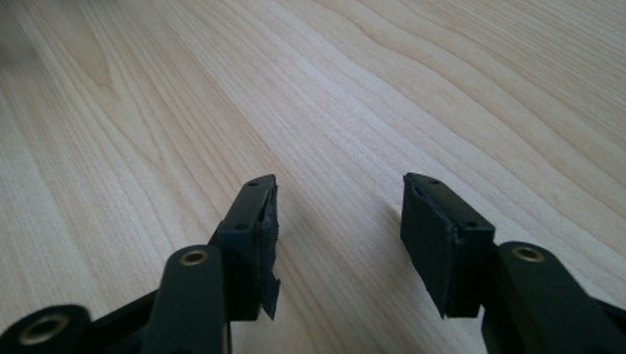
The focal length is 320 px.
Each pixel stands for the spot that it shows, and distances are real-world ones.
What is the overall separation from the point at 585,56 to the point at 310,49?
12.0cm

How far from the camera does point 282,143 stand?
125mm

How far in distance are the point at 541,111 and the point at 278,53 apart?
0.112 metres

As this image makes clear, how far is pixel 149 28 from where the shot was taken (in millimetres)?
153

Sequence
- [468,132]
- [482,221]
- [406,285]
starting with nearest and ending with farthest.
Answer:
1. [482,221]
2. [406,285]
3. [468,132]

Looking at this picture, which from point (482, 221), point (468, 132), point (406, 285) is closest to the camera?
point (482, 221)

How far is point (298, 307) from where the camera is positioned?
10.0cm

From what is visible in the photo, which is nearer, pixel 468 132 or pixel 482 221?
pixel 482 221

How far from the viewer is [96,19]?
15.7cm

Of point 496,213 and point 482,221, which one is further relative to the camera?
point 496,213

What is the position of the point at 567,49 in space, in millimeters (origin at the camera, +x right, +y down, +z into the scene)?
(113, -57, 140)

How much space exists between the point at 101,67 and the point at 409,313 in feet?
0.534

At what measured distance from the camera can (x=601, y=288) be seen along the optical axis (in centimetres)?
10.0

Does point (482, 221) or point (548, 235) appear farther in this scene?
point (548, 235)

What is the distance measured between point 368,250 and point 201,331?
68mm

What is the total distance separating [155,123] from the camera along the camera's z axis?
130mm

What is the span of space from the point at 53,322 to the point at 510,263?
8.3cm

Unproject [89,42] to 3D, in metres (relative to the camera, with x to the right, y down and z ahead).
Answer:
(-0.106, -0.065, 0.151)

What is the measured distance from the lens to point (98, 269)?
107mm

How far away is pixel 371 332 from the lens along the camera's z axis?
9.7 cm

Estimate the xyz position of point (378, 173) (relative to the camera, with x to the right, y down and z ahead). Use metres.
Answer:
(0.025, -0.002, 0.119)

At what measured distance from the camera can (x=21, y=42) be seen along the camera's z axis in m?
0.153

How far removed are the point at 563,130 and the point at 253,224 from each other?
127 millimetres
